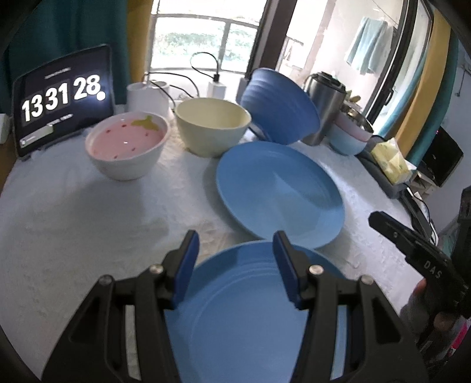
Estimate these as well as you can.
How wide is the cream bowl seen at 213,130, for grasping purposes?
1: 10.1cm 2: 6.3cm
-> 1
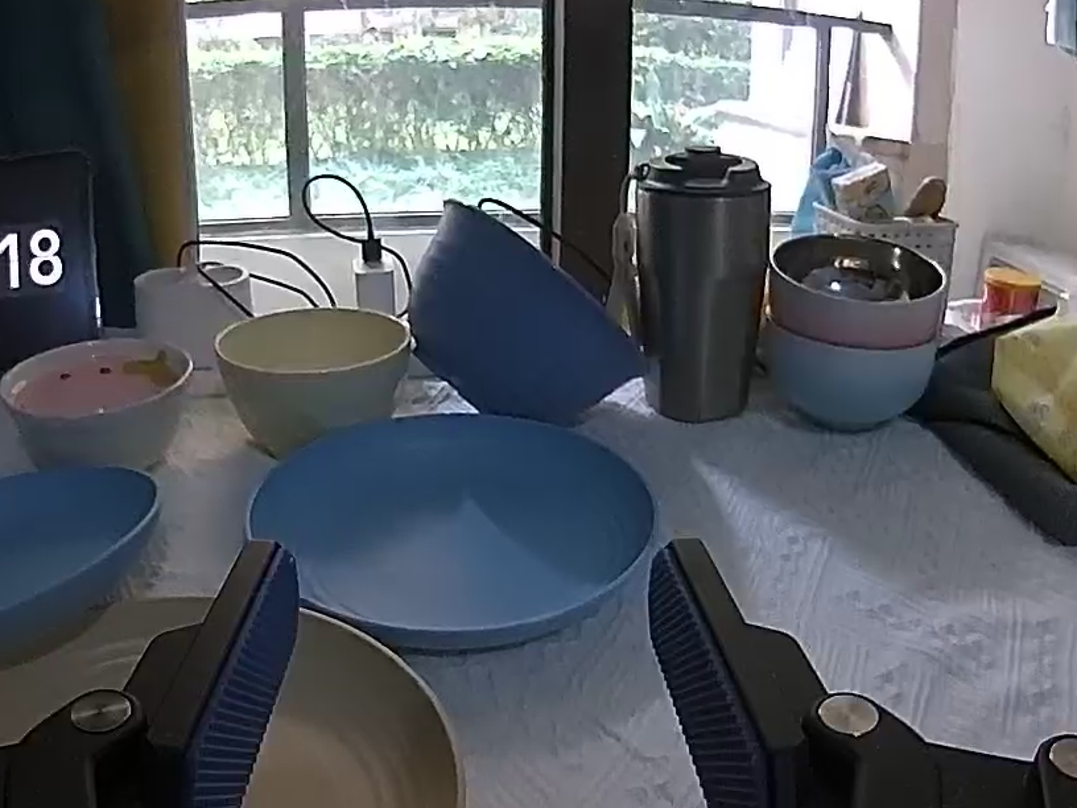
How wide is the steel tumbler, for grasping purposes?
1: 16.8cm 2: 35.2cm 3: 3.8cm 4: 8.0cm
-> 4
